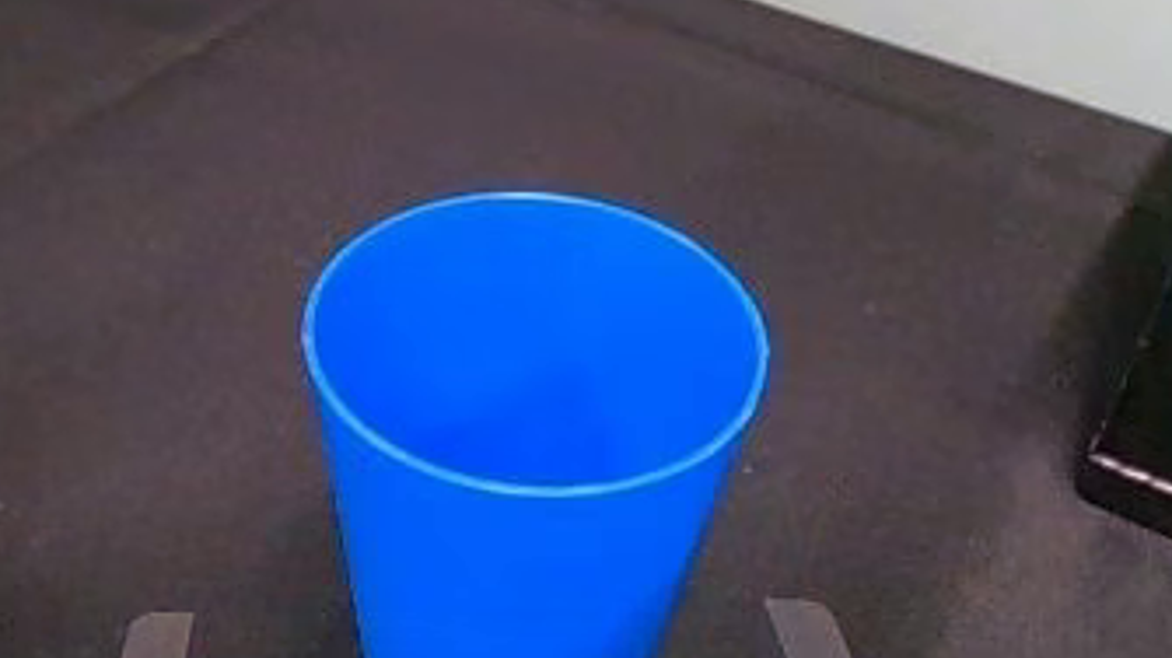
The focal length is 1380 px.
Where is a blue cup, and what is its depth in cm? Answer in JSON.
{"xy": [537, 365], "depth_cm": 23.0}
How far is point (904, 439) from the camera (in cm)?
28.5
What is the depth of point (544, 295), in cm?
22.3
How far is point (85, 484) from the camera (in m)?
0.274
